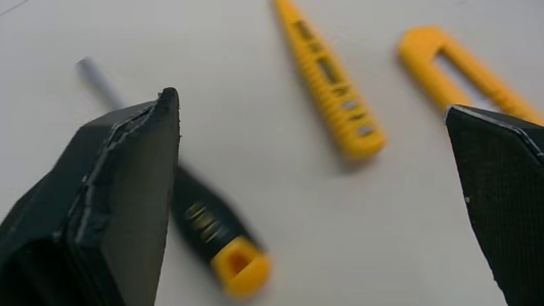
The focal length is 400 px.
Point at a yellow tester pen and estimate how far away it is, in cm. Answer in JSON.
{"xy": [359, 135], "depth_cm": 18.9}
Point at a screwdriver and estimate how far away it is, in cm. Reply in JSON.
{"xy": [213, 230], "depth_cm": 16.5}
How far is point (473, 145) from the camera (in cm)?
8.7
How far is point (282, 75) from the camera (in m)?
0.236
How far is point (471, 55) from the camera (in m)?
0.220
